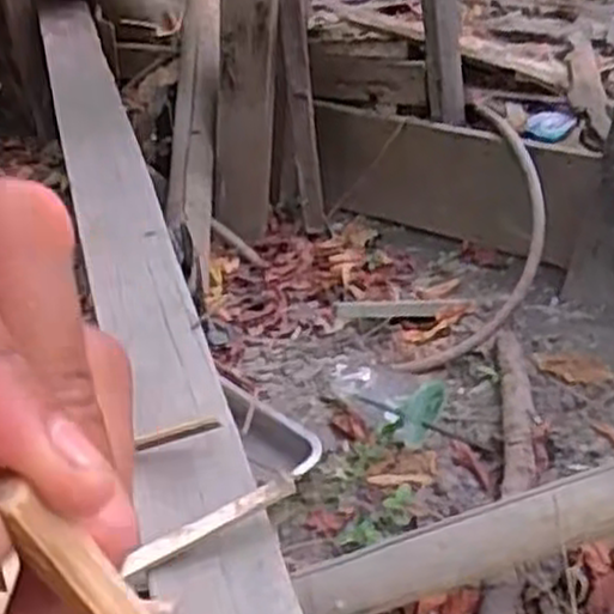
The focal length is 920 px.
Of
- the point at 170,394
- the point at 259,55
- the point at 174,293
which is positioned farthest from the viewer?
the point at 259,55

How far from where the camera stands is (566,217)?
136.3 centimetres

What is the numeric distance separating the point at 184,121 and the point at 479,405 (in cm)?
78.4

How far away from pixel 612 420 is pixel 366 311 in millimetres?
373

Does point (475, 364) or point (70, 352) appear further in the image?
point (475, 364)

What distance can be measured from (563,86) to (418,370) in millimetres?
552

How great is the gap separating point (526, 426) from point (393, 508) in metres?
0.20

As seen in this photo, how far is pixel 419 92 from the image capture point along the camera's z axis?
60.78 inches

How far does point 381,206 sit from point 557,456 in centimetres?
63.3

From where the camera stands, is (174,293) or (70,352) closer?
(70,352)

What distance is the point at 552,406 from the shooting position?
1212 mm

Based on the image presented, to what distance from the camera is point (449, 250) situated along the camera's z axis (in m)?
1.53

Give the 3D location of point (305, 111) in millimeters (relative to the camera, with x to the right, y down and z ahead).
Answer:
(-3, -342, 1609)

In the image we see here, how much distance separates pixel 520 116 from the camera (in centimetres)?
148.4

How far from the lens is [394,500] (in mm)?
1079

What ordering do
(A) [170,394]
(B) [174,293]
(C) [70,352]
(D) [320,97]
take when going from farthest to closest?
(D) [320,97], (B) [174,293], (A) [170,394], (C) [70,352]

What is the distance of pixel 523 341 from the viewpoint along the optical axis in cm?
130.1

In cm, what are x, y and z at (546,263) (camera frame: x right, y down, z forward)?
(35.6, -6.5, 139.4)

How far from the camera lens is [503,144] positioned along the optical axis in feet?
4.85

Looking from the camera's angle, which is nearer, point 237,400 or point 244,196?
point 237,400

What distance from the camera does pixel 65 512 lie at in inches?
4.39

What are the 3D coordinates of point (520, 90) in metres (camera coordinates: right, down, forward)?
(0.344, -0.351, 1.509)

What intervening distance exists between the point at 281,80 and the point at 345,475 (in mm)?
737
